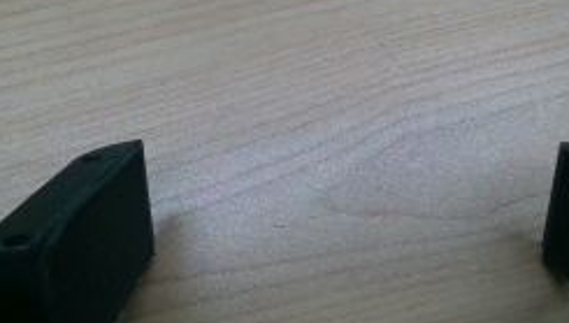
Estimate depth: the point at 430,73.
~12.2 cm.
From this vantage point, how far off is the point at 361,145?
~11.4 cm.
Checking: how far is the point at 430,73 from the point at 126,42?
~7.6 cm.
Between the point at 145,273 and the point at 126,42, how much farther out is the latter?
~2.6 cm.
What's the depth to the point at 110,68?
~12.4 cm.
